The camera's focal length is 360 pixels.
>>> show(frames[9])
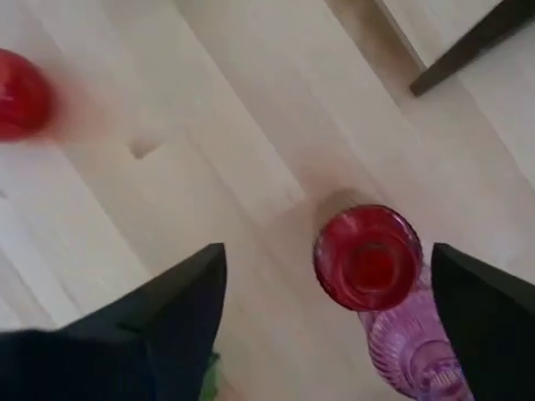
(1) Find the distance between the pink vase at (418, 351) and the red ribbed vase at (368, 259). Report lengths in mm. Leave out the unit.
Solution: 62
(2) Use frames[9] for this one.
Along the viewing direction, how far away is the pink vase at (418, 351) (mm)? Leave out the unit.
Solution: 166
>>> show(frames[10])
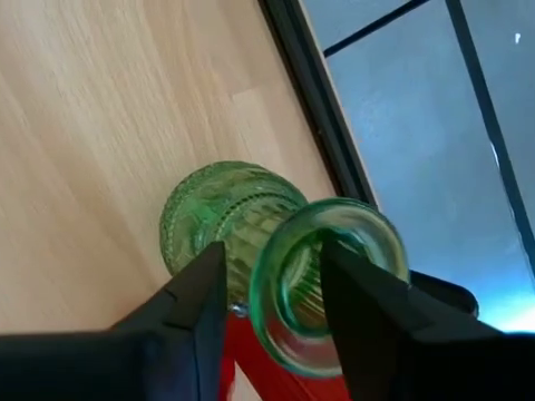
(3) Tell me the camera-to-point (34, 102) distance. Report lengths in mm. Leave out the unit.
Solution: 185
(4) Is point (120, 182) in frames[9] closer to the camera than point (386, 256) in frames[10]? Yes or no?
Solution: No
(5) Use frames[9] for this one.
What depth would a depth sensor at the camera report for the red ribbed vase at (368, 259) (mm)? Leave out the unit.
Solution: 144
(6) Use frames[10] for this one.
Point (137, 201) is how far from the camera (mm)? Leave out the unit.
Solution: 209
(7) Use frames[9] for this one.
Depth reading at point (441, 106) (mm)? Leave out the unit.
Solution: 255
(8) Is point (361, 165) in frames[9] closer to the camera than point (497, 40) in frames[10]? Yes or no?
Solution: Yes
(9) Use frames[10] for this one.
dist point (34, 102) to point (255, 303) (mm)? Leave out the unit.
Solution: 168
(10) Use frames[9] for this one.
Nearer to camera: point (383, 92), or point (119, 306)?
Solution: point (119, 306)
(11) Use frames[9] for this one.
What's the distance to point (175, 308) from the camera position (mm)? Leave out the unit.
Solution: 68
